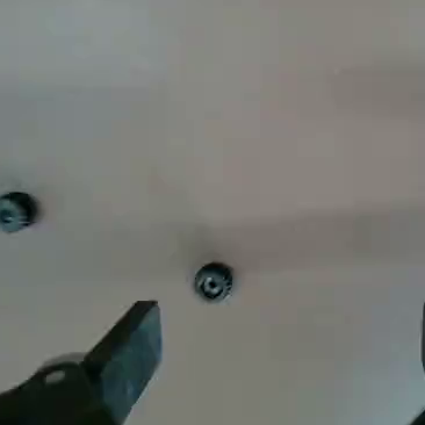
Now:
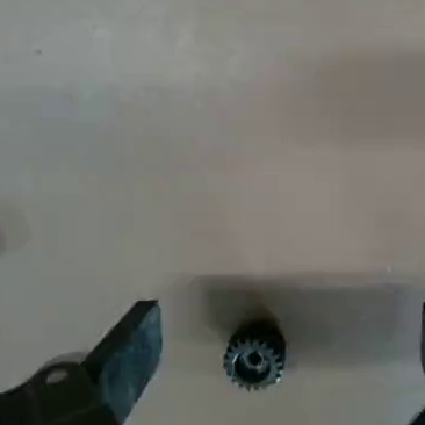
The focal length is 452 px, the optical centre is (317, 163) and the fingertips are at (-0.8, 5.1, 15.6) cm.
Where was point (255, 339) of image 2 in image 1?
[213, 270]
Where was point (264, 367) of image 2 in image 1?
[218, 290]
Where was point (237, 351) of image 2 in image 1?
[201, 278]
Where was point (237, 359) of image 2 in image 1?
[201, 284]
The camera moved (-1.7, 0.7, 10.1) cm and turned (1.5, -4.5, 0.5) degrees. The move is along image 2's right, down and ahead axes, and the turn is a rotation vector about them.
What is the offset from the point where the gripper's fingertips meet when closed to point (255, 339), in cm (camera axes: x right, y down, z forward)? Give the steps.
In image 1: (213, 270)
Lens distortion: small
Corrected for the turn = (213, 270) rotated by (-1.5, 4.5, -0.5) degrees = (250, 282)
Shift in y = 282 - 339 = -57 px
Pixels from centre = 282 - 163 = 119 px
Depth = (focal length × move down - pixels from centre × move ahead) / shift = (452 × 0.7 - 119 × 10.1) / (-57) = (316.4 - 1201.9) / (-57) = -885.5 / (-57) = 15.5 cm
Right of the camera = (x - centre x) × depth / focal length = (255 - 317) × 15.5 / 452 = -2.1 cm
Down from the camera = (y - centre y) × depth / focal length = (339 - 163) × 15.5 / 452 = 6.0 cm
From the fingertips = (right, down, depth) - fingertips = (-2.1, 6.0, 15.5) - (-0.8, 5.1, 15.6) = (-1.3, 0.9, -0.1) cm
Would closing now pinch that exact spot? maybe
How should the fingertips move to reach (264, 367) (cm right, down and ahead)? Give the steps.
In image 1: (218, 290)
Lens distortion: small
Corrected for the turn = (218, 290) rotated by (-1.5, 4.5, -0.5) degrees = (255, 302)
Shift in y = 302 - 367 = -65 px
Pixels from centre = 302 - 163 = 139 px
Depth = (focal length × move down - pixels from centre × move ahead) / shift = (452 × 0.7 - 139 × 10.1) / (-65) = (316.4 - 1403.9) / (-65) = -1087.5 / (-65) = 16.7 cm
Right of the camera = (x - centre x) × depth / focal length = (264 - 317) × 16.7 / 452 = -2.0 cm
Down from the camera = (y - centre y) × depth / focal length = (367 - 163) × 16.7 / 452 = 7.5 cm
From the fingertips = (right, down, depth) - fingertips = (-2.0, 7.5, 16.7) - (-0.8, 5.1, 15.6) = (-1.2, 2.4, 1.1) cm
Would closing now pinch that exact spot? no
